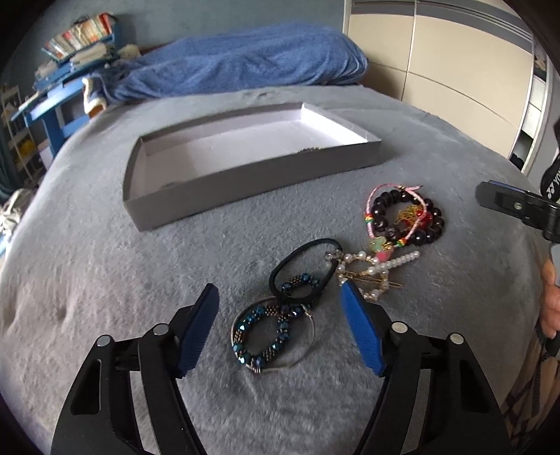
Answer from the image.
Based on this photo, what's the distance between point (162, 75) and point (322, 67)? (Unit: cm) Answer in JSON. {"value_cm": 72.0}
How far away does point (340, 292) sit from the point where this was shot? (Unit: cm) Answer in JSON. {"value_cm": 13.4}
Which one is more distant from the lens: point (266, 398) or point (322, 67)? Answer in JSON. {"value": "point (322, 67)"}
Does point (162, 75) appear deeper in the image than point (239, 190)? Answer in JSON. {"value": true}
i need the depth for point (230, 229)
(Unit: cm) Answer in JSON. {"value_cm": 17.3}
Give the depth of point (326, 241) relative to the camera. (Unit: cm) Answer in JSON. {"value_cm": 16.3}
